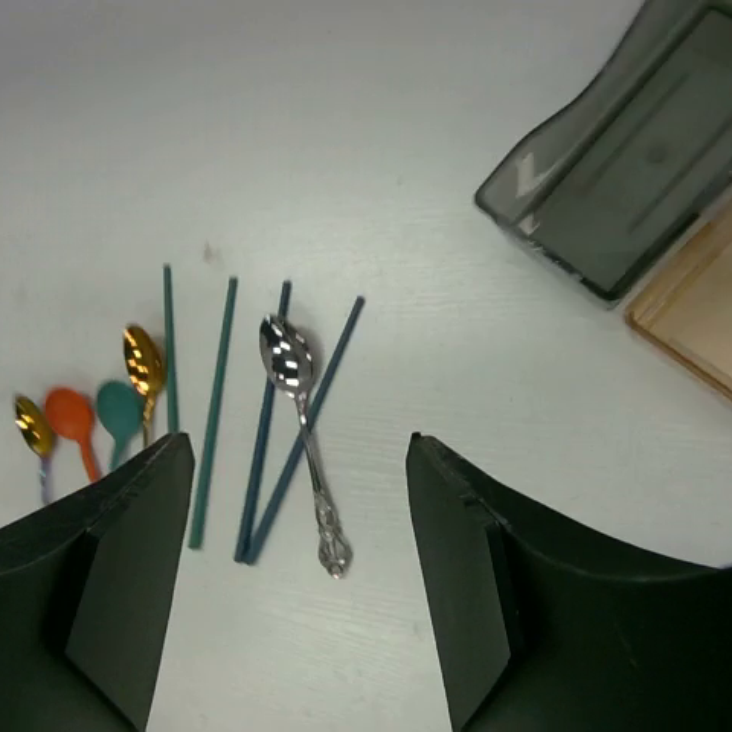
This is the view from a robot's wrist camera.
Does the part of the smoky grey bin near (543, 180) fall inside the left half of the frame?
No

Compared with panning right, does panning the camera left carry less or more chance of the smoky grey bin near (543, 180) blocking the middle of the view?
Less

